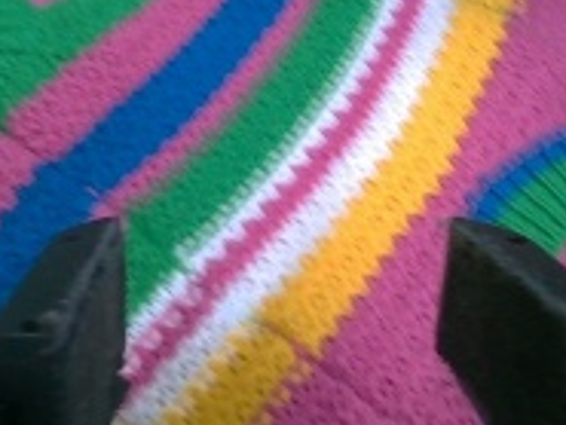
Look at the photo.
Question: I want to know how far the spot at (209, 71) is from the camera.
Answer: The camera is 6.2 inches from the spot at (209, 71).

Question: quick check: the spot at (536, 359) or the spot at (87, 157) closer to cam?
Answer: The spot at (536, 359) is in front.

Question: So how far away from us is the spot at (175, 62) in this picture?
Answer: Roughly 6.2 inches from the viewpoint.

Question: Tell me the distance between the camera and the spot at (478, 328).
Answer: About 3.7 inches.

Question: From this vantage point, how far off is the spot at (466, 291)?
Answer: Maybe 3.8 inches.

Question: Can you tell how far the spot at (142, 264) is from the camera?
Answer: The spot at (142, 264) sits about 5.3 inches away.

